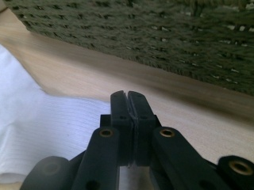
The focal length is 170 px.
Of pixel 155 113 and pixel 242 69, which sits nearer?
pixel 242 69

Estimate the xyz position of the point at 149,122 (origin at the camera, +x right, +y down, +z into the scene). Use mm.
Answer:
(10, 12, 79)

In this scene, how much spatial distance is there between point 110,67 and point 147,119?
0.10m

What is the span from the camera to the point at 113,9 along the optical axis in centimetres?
11.9

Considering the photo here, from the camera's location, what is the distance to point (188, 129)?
0.13 metres

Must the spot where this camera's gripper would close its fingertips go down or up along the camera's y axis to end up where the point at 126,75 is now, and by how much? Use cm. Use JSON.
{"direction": "up", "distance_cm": 2.4}

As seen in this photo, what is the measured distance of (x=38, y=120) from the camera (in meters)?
0.15

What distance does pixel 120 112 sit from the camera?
0.278ft

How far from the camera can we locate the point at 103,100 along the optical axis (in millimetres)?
153

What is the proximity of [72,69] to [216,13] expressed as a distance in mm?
135

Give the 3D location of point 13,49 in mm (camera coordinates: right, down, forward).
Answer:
(-151, -61, 215)

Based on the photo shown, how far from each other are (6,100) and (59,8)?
0.357ft

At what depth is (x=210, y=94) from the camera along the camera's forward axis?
0.14 metres

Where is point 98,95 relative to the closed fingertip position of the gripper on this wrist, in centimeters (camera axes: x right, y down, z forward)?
(-2.4, -0.6, 4.4)

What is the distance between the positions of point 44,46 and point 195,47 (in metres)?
0.17

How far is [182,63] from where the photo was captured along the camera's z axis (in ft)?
0.44

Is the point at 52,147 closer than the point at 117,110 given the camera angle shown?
No

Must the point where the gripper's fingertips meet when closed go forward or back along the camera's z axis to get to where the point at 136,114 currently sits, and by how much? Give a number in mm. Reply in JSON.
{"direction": "back", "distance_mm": 31}

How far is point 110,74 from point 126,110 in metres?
0.08

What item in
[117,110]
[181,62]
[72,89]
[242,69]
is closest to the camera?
[117,110]

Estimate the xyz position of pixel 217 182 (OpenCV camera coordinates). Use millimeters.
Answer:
(25, 25, 51)

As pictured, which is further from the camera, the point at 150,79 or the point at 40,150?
the point at 150,79

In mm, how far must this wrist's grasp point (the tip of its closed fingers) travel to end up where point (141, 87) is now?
43

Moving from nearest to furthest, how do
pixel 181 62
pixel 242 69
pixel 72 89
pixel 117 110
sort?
pixel 117 110 → pixel 242 69 → pixel 181 62 → pixel 72 89

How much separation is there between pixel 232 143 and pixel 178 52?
7.1 centimetres

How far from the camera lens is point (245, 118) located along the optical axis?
0.12 meters

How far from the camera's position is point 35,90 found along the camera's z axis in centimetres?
17.2
